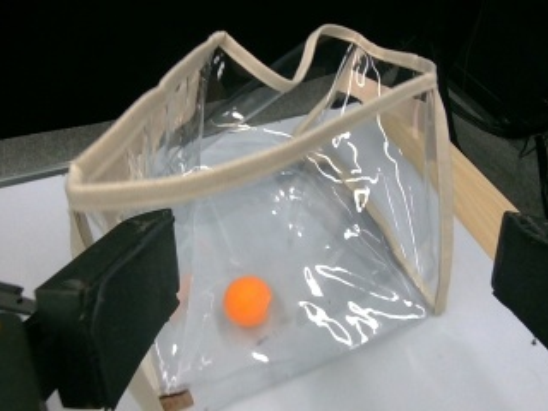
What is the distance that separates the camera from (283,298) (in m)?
0.335

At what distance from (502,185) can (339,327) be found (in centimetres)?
126.5

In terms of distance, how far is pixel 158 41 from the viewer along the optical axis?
116.4 centimetres

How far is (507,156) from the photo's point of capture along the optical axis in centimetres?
138.9

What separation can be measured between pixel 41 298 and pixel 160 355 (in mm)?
275

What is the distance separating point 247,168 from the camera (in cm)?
14.9

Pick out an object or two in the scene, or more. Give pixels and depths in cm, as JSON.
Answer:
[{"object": "orange ball", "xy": [247, 302], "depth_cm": 32.2}]

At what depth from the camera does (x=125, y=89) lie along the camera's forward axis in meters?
1.266

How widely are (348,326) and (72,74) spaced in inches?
47.16

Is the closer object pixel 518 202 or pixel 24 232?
pixel 24 232

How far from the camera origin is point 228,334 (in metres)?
0.316

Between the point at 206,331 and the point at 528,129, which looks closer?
the point at 206,331

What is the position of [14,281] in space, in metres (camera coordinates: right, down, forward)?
(-0.227, 0.067, 0.344)

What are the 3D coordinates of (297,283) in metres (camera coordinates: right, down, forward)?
(0.022, 0.072, 0.344)

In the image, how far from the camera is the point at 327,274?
350 mm

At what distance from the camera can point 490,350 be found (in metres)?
0.306

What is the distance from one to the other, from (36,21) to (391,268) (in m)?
1.139

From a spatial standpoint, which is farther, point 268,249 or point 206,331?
point 268,249
